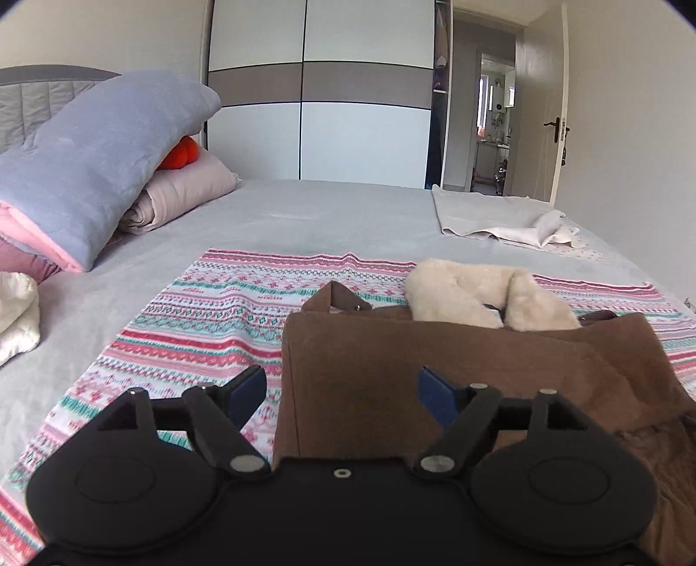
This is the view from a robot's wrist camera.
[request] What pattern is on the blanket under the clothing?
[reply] Colourful patterned stripes
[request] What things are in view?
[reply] A bed with a patterned blanket, a brown garment with a fluffy cream collar, folded bedding, a pale cloth, a wardrobe, an open door and a black gripper.
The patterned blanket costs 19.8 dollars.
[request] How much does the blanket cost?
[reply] The blanket costs 19.8 dollars.
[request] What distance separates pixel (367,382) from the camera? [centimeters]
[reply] approximately 30.4 cm
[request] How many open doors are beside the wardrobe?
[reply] One door
